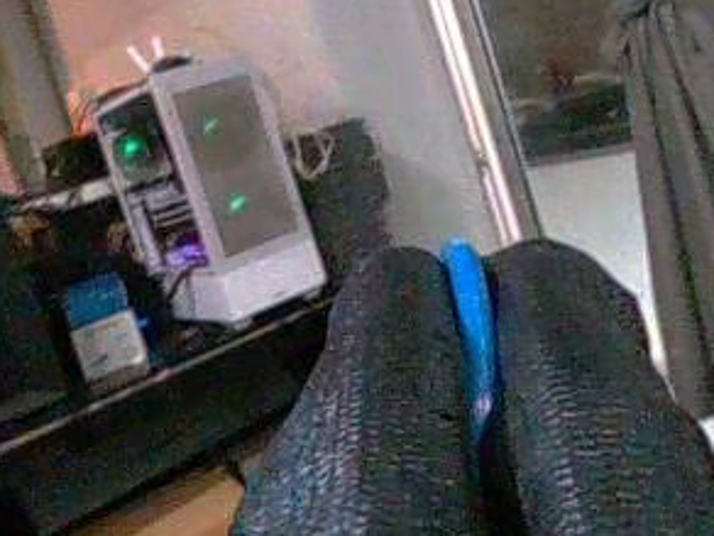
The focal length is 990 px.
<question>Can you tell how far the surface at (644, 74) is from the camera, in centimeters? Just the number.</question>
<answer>140.8</answer>
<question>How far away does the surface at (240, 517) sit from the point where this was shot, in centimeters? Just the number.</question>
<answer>6.9</answer>
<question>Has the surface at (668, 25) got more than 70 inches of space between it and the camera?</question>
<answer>No</answer>
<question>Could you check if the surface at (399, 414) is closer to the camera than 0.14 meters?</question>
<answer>Yes</answer>
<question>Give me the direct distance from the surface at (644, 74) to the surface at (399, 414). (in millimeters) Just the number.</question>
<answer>1433</answer>
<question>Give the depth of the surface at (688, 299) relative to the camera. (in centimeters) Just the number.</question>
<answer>145.9</answer>
